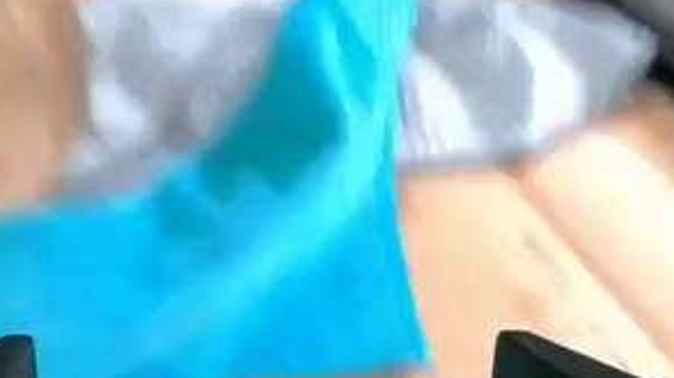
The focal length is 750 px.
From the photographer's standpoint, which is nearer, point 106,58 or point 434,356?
point 434,356

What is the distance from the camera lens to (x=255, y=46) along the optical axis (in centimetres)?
34.5

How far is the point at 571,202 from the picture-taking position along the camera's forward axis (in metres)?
0.337

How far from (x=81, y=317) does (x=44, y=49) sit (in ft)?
0.576

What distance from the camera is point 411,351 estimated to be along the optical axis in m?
0.285

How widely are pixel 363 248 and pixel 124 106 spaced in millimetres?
131

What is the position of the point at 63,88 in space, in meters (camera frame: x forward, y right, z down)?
(0.367, -0.140, -0.052)

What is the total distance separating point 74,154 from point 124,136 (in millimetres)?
25

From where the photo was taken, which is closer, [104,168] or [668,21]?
[104,168]

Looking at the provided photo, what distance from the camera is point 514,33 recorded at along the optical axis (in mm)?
368

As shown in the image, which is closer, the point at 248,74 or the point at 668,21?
the point at 248,74

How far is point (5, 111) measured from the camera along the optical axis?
0.355 meters

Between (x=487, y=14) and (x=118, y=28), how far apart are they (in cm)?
17.3

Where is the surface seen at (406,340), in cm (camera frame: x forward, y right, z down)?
(28.7, 2.5, 5.7)

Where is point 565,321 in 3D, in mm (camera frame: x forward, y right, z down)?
(299, 84, 51)

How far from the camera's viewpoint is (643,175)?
349mm

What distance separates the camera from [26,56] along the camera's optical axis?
1.250 ft

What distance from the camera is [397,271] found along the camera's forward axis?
0.305 m

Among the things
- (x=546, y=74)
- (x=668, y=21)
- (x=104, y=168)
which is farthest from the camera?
(x=668, y=21)

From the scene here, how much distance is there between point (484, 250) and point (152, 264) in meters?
0.136

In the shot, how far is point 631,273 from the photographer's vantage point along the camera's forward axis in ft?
1.034

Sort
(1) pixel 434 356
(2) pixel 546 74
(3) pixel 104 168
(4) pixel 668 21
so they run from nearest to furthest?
(1) pixel 434 356, (3) pixel 104 168, (2) pixel 546 74, (4) pixel 668 21

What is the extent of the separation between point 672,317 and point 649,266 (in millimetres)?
23
